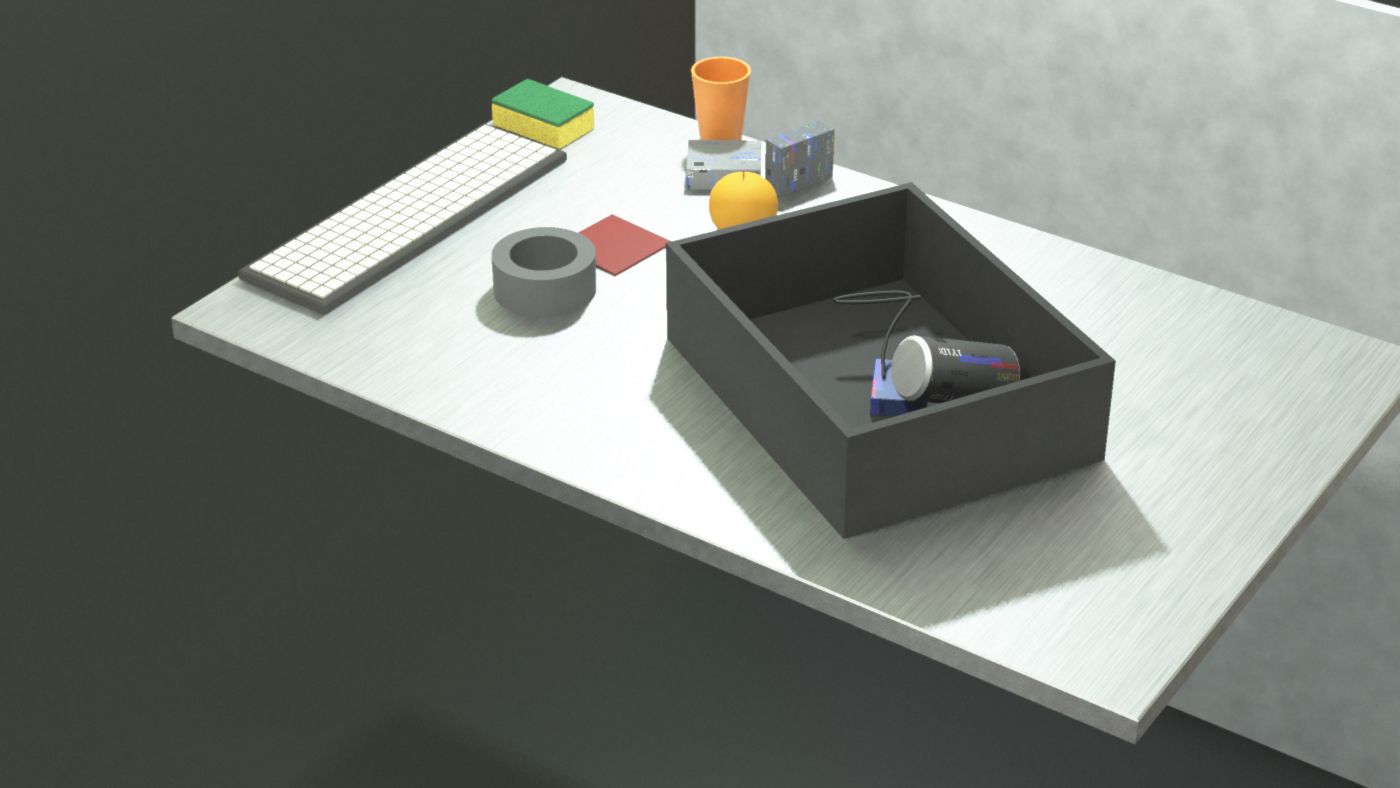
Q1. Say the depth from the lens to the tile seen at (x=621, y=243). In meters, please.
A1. 2.82 m

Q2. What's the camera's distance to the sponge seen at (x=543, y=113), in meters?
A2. 3.01 m

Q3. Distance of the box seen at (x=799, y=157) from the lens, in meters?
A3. 2.90 m

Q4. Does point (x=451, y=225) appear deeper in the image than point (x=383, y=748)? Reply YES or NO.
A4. NO

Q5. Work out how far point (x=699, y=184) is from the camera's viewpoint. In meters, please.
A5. 2.92 m

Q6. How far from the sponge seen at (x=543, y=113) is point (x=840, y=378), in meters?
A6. 0.64 m

